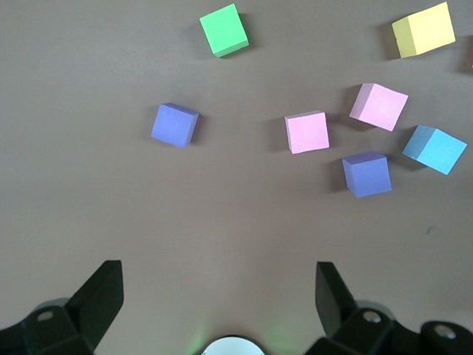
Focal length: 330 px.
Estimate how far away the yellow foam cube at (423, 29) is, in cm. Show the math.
Real size ~ 6.1 cm
Edges: (417, 12), (431, 49)
Size in pixels = sqrt((431 - 417)**2 + (49 - 12)**2) = 40 px
Distance = focal length * real size / size in pixels = 330 * 6.1 / 40 = 50.3 cm
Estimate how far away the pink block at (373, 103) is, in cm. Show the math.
Real size ~ 7.6 cm
Edges: (357, 97), (399, 114)
Size in pixels = sqrt((399 - 357)**2 + (114 - 97)**2) = 45 px
Distance = focal length * real size / size in pixels = 330 * 7.6 / 45 = 55.7 cm
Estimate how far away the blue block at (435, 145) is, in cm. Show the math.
Real size ~ 6.1 cm
Edges: (426, 165), (443, 132)
Size in pixels = sqrt((443 - 426)**2 + (165 - 132)**2) = 37 px
Distance = focal length * real size / size in pixels = 330 * 6.1 / 37 = 54.4 cm
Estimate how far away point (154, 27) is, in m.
0.589
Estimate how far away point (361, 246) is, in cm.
64.9
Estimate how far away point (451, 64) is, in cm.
57.5
